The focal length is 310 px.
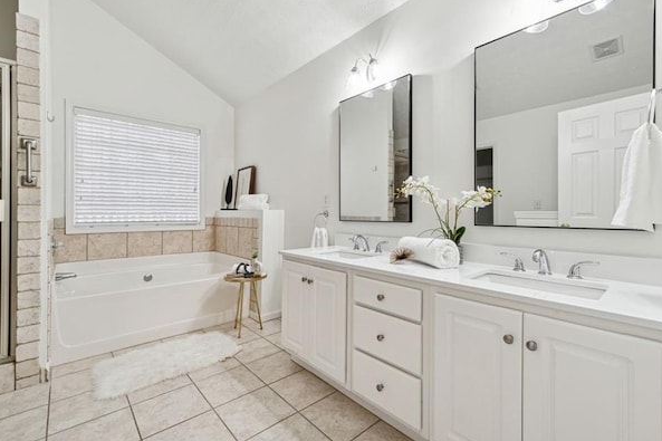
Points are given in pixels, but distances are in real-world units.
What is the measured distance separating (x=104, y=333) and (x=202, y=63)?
2.94 m

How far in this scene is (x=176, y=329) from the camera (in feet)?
9.29

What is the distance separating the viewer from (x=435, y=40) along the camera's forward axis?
1.99 meters

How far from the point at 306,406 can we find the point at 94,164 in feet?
10.8

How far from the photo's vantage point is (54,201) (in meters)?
3.07

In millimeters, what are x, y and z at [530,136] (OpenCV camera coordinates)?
(1054, -442, 1602)

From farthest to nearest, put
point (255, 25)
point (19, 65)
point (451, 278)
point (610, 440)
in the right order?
point (255, 25)
point (19, 65)
point (451, 278)
point (610, 440)

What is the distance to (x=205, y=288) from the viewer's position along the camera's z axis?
3018 mm

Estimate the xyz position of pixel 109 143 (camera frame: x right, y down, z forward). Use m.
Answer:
(-2.43, -0.85, 3.39)

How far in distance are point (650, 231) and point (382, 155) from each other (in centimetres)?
153

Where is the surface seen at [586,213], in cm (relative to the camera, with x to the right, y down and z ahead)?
(118, -3, 141)

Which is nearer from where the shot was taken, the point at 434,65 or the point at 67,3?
the point at 434,65

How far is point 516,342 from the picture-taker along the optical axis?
3.65ft

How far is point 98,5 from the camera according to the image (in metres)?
3.23

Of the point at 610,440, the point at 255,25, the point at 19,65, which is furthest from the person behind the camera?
the point at 255,25

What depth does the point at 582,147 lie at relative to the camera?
143 centimetres

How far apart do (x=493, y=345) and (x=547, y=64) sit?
1412mm

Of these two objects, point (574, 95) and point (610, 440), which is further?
point (574, 95)

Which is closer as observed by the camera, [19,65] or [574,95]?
[574,95]

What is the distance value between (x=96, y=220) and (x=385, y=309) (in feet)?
10.9

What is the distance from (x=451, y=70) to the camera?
6.30ft

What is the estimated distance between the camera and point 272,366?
2.26 metres

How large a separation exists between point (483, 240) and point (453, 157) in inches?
21.4
